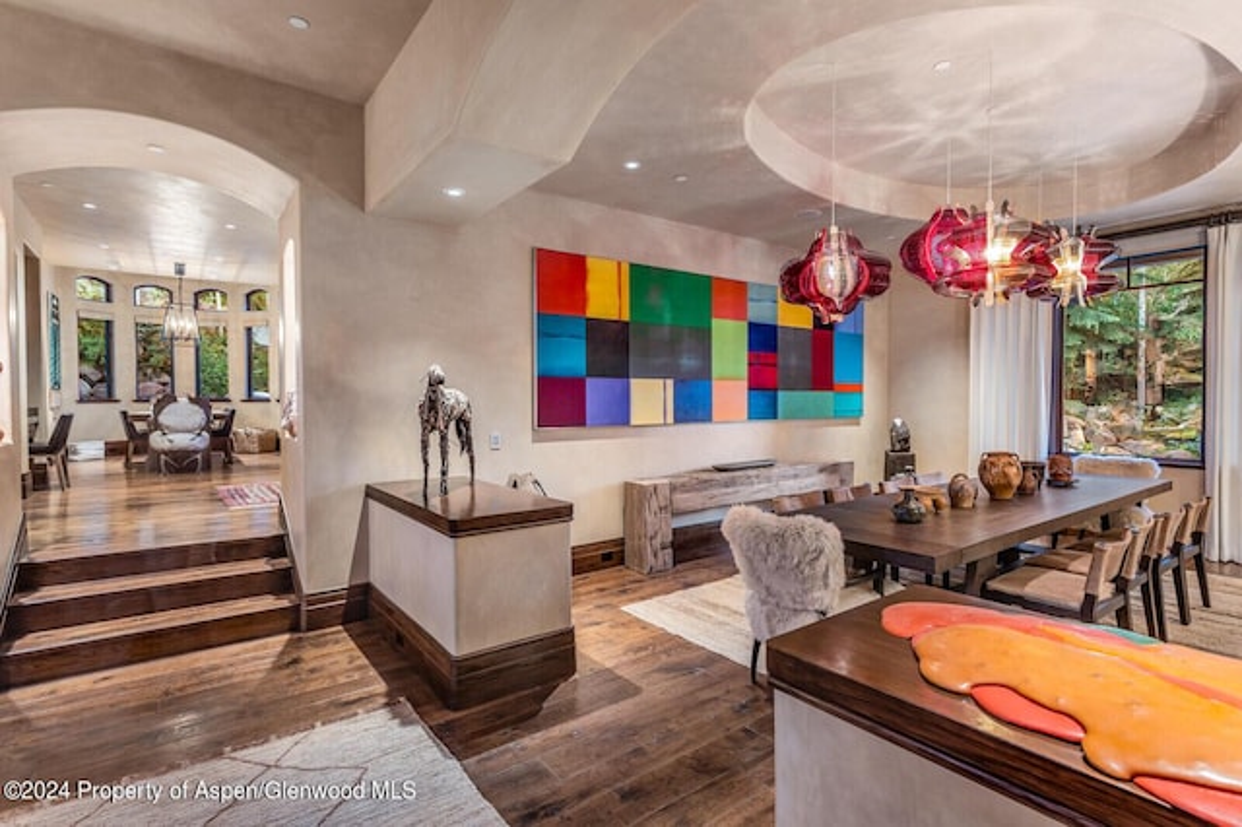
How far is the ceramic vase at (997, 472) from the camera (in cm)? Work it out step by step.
Edges: (1000, 450), (1000, 501)
Physical span ≈ 31.2 cm
Span in the image = 501 - 450 = 51 px
Focal length ≈ 620 px
Depth = focal length · physical span / span in the image = 620 · 31.2 / 51 = 379.3 cm
